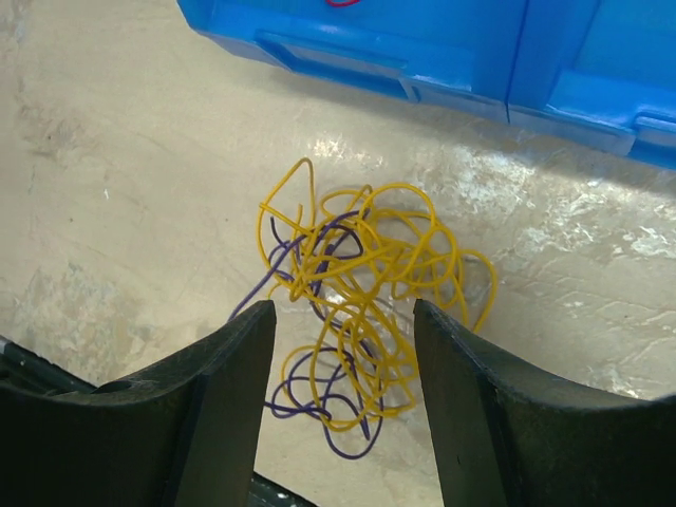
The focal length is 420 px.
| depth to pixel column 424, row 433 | 212 mm. |
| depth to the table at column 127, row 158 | 292 mm. |
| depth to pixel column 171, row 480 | 65 mm. |
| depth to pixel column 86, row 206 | 310 mm. |
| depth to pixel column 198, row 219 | 268 mm. |
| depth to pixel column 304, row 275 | 229 mm. |
